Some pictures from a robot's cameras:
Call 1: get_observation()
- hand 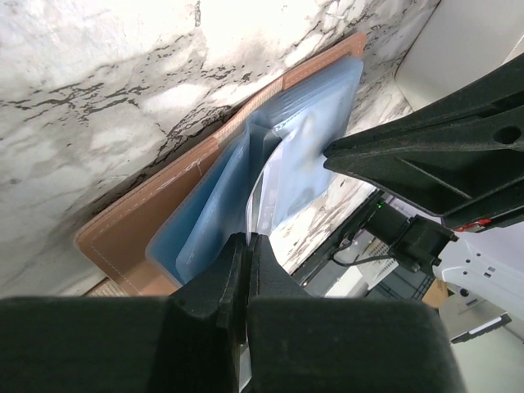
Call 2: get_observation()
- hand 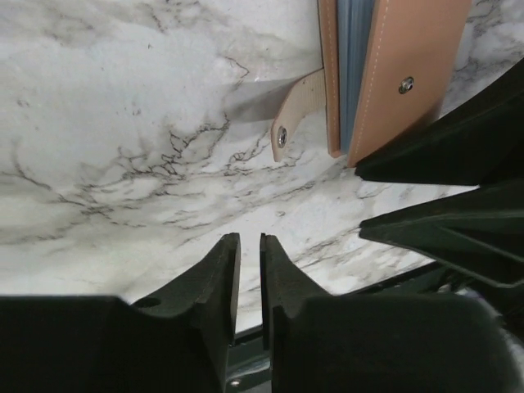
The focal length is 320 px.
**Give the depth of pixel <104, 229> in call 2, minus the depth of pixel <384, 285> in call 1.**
-2384 millimetres

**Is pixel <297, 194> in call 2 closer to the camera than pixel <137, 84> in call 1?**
no

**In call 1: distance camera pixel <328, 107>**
151 millimetres

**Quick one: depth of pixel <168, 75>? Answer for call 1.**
94 millimetres

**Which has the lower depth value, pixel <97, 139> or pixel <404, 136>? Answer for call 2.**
pixel <97, 139>

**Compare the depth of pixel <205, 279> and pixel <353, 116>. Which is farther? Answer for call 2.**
pixel <353, 116>

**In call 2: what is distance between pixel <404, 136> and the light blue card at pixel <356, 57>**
59 millimetres

